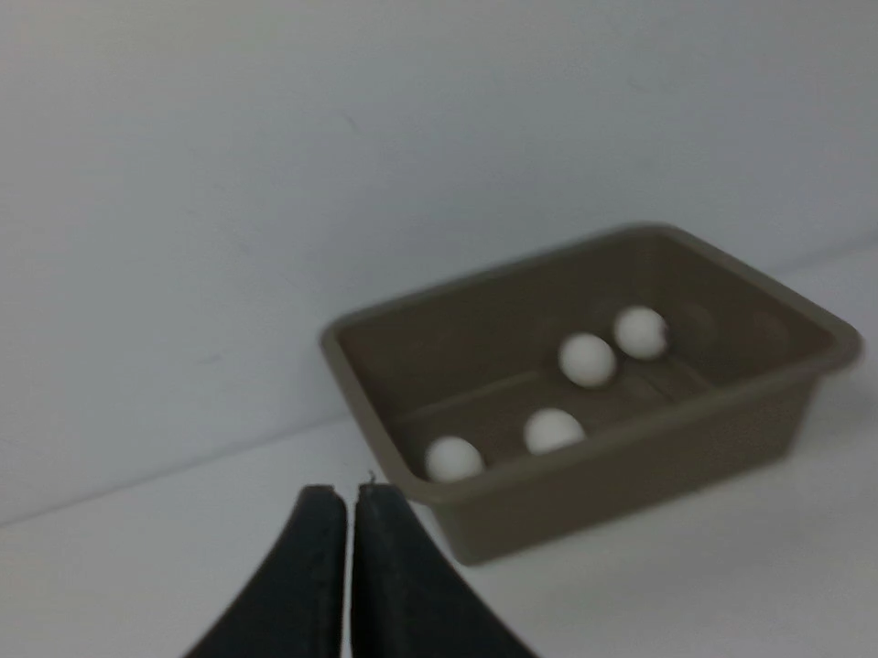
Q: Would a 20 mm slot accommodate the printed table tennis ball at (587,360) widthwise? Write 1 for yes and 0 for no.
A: 0
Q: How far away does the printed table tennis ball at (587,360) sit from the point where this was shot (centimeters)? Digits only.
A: 63.6
